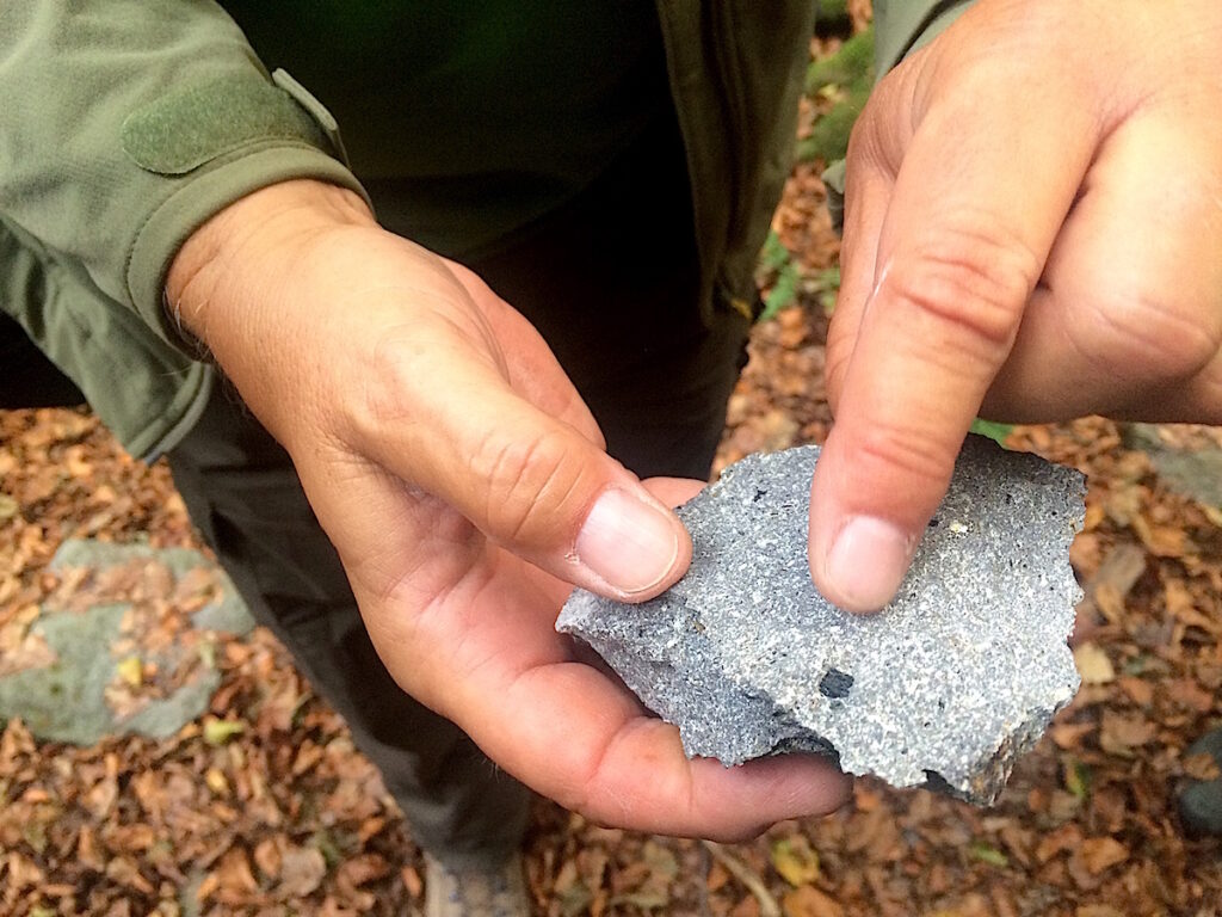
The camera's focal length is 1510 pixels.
how long the gray volcanic rock near (850, 664) in real life
(1) 5.8 centimetres
(2) 11.1 centimetres

(2)

